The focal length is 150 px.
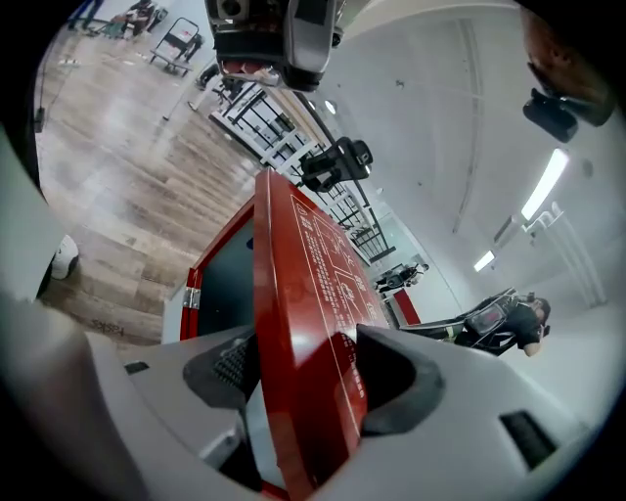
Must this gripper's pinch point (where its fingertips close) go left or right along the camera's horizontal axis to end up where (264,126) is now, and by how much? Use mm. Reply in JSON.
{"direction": "left", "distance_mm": 644}

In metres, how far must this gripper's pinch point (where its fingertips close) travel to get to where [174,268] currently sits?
0.612

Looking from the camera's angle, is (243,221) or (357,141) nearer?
(243,221)

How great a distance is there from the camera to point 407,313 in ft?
12.103

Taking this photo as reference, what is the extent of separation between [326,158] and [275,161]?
2.951 ft

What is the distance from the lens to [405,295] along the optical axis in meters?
3.915

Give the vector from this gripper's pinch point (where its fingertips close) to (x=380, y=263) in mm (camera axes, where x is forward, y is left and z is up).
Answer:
(5654, -2804, -342)

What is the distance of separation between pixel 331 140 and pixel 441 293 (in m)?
5.121

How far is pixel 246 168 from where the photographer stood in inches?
52.83

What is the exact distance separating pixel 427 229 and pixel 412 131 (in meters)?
3.458

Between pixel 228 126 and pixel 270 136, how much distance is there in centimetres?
60.7

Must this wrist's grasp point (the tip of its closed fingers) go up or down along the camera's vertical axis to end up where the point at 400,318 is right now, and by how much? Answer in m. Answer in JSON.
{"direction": "down", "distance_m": 1.947}

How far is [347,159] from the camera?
1.342m

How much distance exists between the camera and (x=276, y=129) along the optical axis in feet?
5.571

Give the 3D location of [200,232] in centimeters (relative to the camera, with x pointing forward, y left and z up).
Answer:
(61.3, 53.7, 10.5)

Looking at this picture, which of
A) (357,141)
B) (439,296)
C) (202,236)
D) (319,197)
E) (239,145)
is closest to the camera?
(202,236)

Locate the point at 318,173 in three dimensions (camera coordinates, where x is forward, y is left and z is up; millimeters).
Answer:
(1530, -74, 894)

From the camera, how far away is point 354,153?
1.243m

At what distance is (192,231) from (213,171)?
1.991ft

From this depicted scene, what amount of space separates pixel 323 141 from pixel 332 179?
18.80 inches

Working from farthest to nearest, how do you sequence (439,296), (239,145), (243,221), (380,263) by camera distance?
(380,263), (439,296), (239,145), (243,221)

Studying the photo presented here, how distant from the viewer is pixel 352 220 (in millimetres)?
3494

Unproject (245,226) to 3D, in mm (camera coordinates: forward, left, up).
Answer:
(203, 97, 40)

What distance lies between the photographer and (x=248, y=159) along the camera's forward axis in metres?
1.513

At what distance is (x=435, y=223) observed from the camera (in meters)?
4.402

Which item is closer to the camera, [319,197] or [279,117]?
[279,117]
